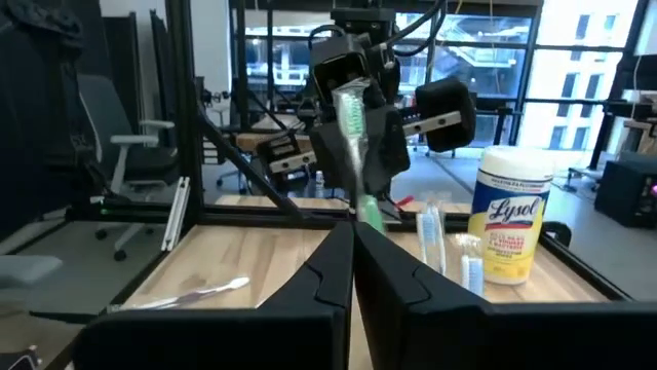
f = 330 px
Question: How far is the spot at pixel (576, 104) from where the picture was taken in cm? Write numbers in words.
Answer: Four hundred forty centimetres

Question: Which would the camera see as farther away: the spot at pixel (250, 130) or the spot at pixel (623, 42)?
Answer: The spot at pixel (623, 42)

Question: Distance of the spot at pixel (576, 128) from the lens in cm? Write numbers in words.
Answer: Four hundred forty-eight centimetres

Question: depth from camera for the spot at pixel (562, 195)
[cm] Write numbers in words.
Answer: Three hundred thirty-four centimetres

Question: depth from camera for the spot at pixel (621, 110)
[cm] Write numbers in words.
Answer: Three hundred thirty-eight centimetres

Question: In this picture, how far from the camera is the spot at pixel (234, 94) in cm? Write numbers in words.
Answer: Two hundred twenty-six centimetres

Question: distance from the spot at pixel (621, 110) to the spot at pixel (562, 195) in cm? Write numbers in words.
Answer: One hundred seven centimetres

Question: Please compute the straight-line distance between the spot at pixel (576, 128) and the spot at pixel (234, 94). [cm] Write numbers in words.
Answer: Four hundred fifty-seven centimetres

